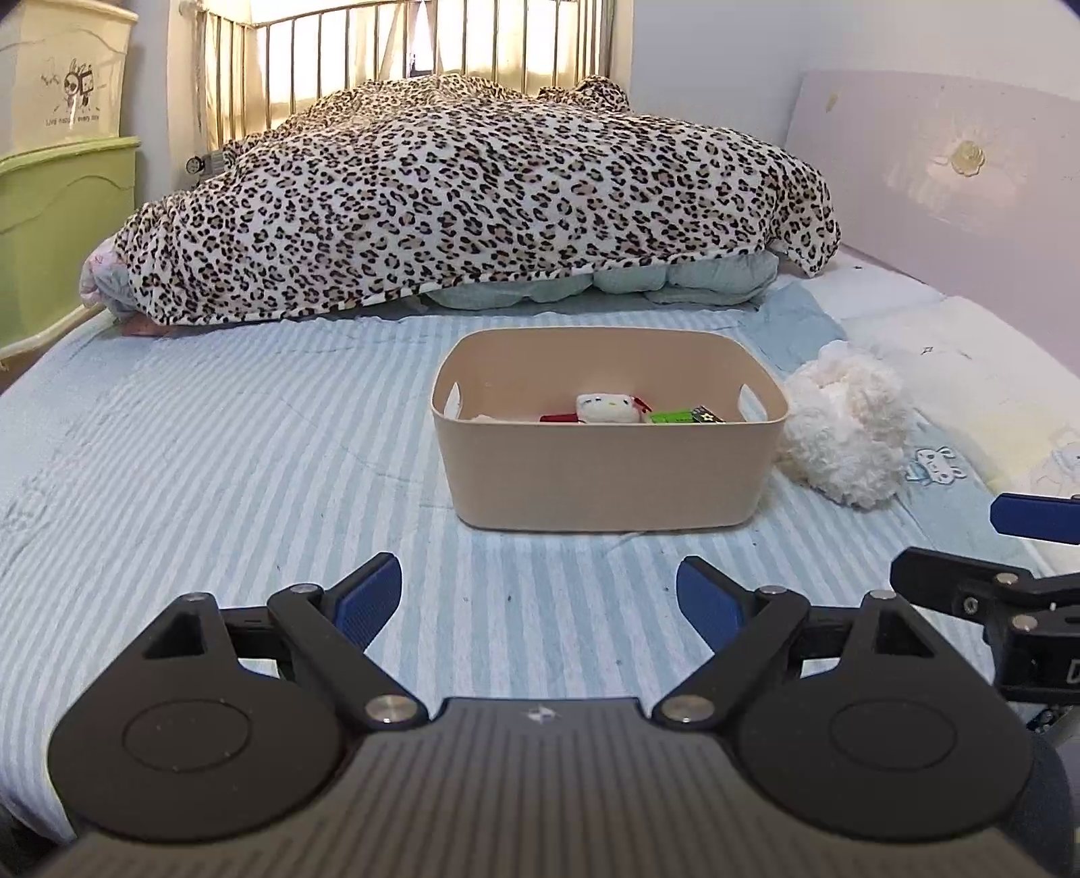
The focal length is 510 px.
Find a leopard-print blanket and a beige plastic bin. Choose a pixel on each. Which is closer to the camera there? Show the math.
Leopard-print blanket: at (472, 202), depth ≈ 74.6 cm
Beige plastic bin: at (607, 473), depth ≈ 37.7 cm
Depths: 37.7 < 74.6
Closer to the camera: beige plastic bin
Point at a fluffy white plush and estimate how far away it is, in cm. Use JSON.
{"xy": [843, 432], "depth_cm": 42.8}
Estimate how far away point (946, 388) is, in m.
0.549
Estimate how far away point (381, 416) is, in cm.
56.8
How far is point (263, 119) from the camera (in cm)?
155.3
